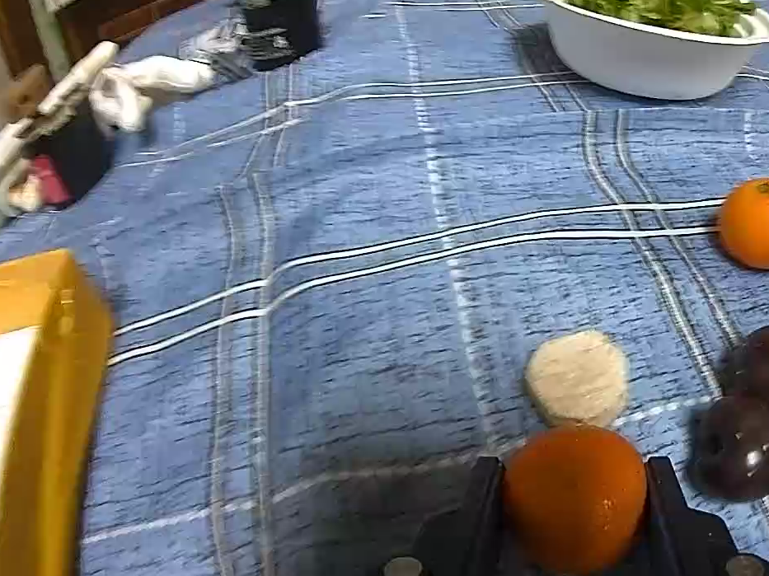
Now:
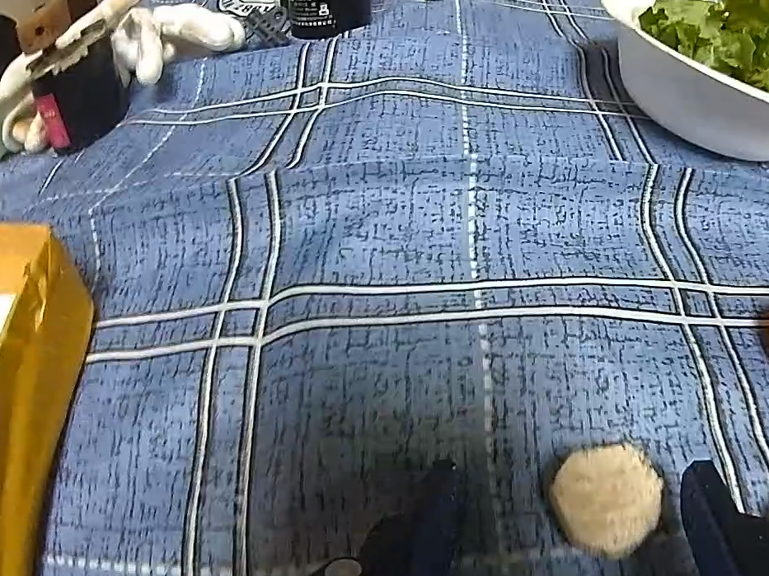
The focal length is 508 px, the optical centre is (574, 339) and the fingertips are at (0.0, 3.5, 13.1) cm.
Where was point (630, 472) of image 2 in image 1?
[595, 350]
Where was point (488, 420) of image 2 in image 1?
[466, 332]
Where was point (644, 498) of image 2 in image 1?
[610, 368]
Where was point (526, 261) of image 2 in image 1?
[486, 209]
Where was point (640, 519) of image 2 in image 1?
[609, 387]
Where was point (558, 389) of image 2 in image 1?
[525, 300]
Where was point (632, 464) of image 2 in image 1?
[596, 343]
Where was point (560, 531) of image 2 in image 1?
[540, 416]
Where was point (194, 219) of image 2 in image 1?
[193, 227]
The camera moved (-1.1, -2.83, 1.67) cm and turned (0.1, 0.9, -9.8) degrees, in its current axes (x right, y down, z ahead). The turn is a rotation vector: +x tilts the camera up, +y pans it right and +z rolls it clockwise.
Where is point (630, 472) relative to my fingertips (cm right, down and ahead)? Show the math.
In image 1: (595, 350)
Lens distortion: small
Corrected for the turn = (595, 350) rotated by (-0.1, -0.9, 9.8) degrees = (585, 354)
Shift in y = 354 - 472 = -118 px
Pixels from centre = 354 - 339 = 15 px
Depth = (focal length * move down - pixels from centre * move ahead) / shift = (508 * (-2.83) - 15 * 1.67) / (-118) = (-1437.64 - 25.05) / (-118) = -1462.69 / (-118) = 12.4 cm
Right of the camera = (x - centre x) * depth / focal length = (630 - 574) * 12.4 / 508 = 1.4 cm
Down from the camera = (y - centre y) * depth / focal length = (472 - 339) * 12.4 / 508 = 3.2 cm
From the fingertips = (right, down, depth) - fingertips = (1.4, 3.2, 12.4) - (0.0, 3.5, 13.1) = (1.4, -0.3, -0.7) cm
Between the fingers? yes
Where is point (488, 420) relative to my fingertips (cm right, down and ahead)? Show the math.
In image 1: (466, 332)
Lens distortion: small
Corrected for the turn = (466, 332) rotated by (-0.1, -0.9, 9.8) degrees = (460, 314)
Shift in y = 314 - 420 = -106 px
Pixels from centre = 314 - 339 = -25 px
Depth = (focal length * move down - pixels from centre * move ahead) / shift = (508 * (-2.83) - (-25) * 1.67) / (-106) = (-1437.64 - (-41.75)) / (-106) = -1395.89 / (-106) = 13.2 cm
Right of the camera = (x - centre x) * depth / focal length = (488 - 574) * 13.2 / 508 = -2.2 cm
Down from the camera = (y - centre y) * depth / focal length = (420 - 339) * 13.2 / 508 = 2.1 cm
From the fingertips = (right, down, depth) - fingertips = (-2.2, 2.1, 13.2) - (0.0, 3.5, 13.1) = (-2.2, -1.4, 0.1) cm
Between the fingers? maybe
